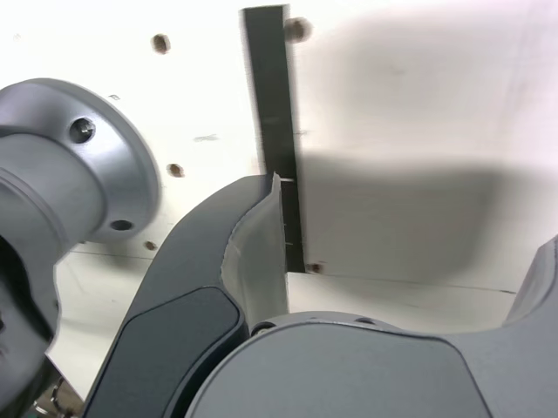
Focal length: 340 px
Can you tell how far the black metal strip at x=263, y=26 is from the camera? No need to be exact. 14 cm
